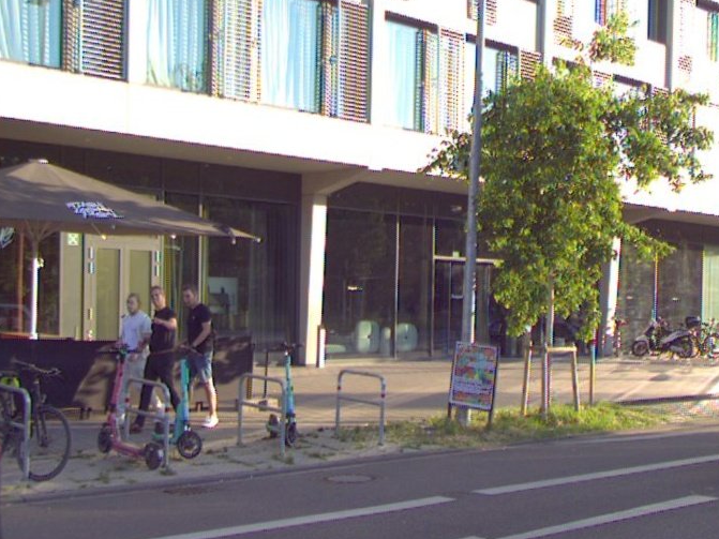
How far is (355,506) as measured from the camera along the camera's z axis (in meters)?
8.94

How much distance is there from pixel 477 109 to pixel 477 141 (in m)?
0.45

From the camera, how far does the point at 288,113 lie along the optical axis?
21.0m

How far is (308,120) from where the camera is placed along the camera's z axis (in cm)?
2131

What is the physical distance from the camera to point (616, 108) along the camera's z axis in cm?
1570

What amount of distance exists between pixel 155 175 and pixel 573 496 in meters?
14.1

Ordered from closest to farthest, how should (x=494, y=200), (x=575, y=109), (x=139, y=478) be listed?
(x=139, y=478) < (x=494, y=200) < (x=575, y=109)

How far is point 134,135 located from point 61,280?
3.03 meters

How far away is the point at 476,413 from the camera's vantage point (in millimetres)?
15910

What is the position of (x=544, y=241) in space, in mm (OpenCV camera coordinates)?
(2658, -377, 15264)

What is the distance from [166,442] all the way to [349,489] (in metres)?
2.28

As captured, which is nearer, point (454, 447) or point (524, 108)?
point (454, 447)

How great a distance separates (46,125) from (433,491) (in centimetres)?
1147

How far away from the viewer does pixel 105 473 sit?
10460 millimetres

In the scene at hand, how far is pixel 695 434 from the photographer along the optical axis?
1473 centimetres

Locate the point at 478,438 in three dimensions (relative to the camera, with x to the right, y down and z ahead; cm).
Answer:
(155, 212, 1375)

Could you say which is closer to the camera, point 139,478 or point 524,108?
point 139,478

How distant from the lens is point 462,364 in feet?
48.9

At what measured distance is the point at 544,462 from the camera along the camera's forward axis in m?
11.8

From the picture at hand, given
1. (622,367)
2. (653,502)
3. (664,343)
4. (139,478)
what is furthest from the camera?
(664,343)

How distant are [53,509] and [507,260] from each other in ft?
26.5

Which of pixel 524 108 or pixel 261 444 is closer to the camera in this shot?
pixel 261 444

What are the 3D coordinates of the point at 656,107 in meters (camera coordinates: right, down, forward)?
(4.37, -2.28, 15.79)
